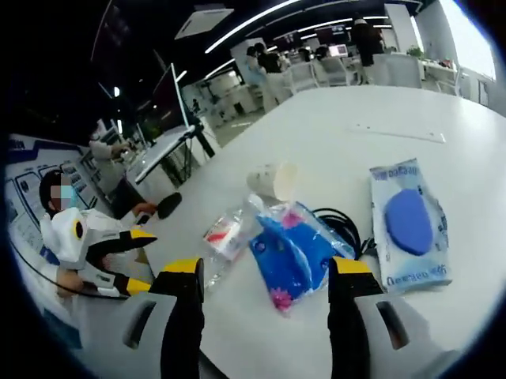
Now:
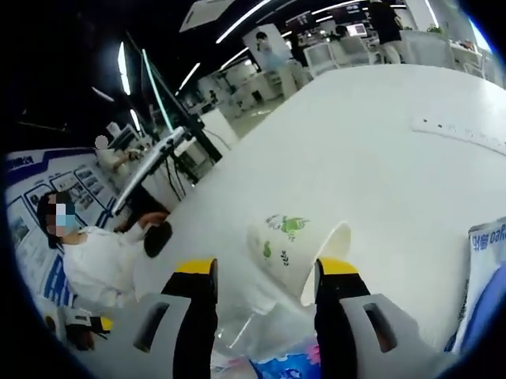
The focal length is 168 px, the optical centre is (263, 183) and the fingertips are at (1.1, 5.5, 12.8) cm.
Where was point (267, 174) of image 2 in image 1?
[253, 159]
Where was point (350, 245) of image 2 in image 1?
[295, 179]
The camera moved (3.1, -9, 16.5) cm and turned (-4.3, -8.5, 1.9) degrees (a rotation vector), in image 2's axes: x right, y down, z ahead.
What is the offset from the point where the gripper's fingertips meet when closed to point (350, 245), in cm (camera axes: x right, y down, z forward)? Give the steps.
Same point in image 1: (295, 179)
Lens distortion: too large to triangulate
Estimated depth ≈ 14.7 cm
Right of the camera ≈ 9.0 cm
Down from the camera ≈ 6.4 cm
From the fingertips = (right, down, depth) - fingertips = (9.0, 6.4, 14.7) - (1.1, 5.5, 12.8) = (7.9, 0.9, 1.9) cm
Is that point where the fingertips would close? no
